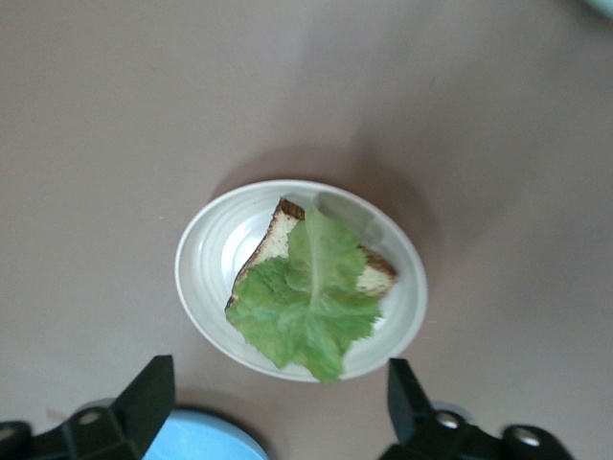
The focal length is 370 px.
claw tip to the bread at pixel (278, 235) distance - 5.1 inches
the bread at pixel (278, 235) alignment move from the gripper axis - Left by 0.4 inches, then up by 1.7 inches
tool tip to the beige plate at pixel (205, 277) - 6.7 inches
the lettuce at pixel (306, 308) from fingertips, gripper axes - Right by 0.4 inches, then up by 0.0 inches, then forward by 3.0 inches
